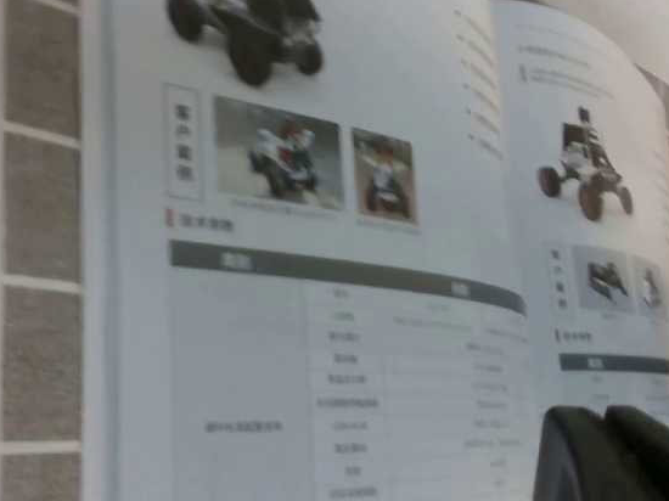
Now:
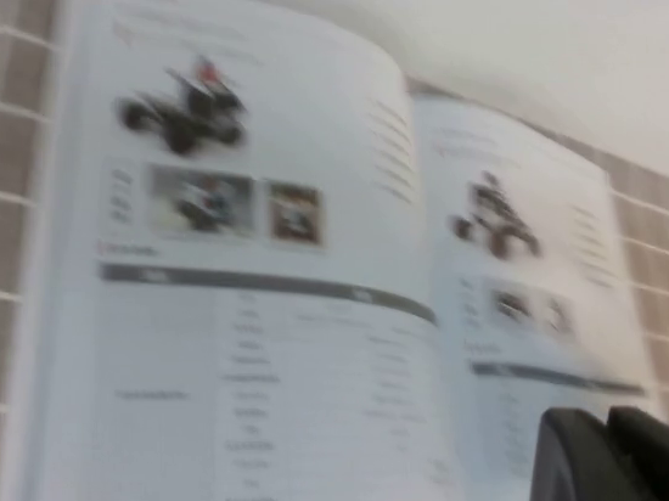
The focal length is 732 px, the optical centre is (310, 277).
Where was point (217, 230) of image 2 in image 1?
[301, 198]
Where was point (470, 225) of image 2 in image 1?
[559, 178]
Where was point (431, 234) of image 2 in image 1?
[521, 192]
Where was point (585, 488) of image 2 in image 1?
on the gripper
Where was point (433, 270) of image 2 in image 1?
[522, 238]
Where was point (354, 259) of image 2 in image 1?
[452, 234]
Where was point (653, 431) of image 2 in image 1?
on the gripper
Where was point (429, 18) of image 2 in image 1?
out of view
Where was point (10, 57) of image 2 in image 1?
out of view
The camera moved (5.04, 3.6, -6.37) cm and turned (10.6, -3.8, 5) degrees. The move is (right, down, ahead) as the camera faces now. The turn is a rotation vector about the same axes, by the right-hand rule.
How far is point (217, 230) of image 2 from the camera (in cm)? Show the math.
Same point in image 1: (301, 198)
Lens distortion: small
Without the rotation = (301, 198) rotated by (-10.6, 3.8, -5) degrees = (349, 333)
Parallax in x = 349 − 217 = 132 px
Pixels from centre = 349 − 310 = 39 px
Depth = (focal length × move right − pixels from centre × move ahead) ÷ parallax = (732 × 5.04 − 39 × (-6.37)) ÷ 132 = (3689.28 − (-248.43)) ÷ 132 = 3937.71 ÷ 132 = 29.8 cm
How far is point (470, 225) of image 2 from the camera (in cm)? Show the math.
Same point in image 1: (559, 178)
Lens distortion: small
Without the rotation = (559, 178) rotated by (-10.6, 3.8, -5) degrees = (608, 289)
Parallax in x = 608 − 470 = 138 px
Pixels from centre = 608 − 310 = 298 px
Depth = (focal length × move right − pixels from centre × move ahead) ÷ parallax = (732 × 5.04 − 298 × (-6.37)) ÷ 138 = (3689.28 − (-1898.26)) ÷ 138 = 5587.54 ÷ 138 = 40.5 cm
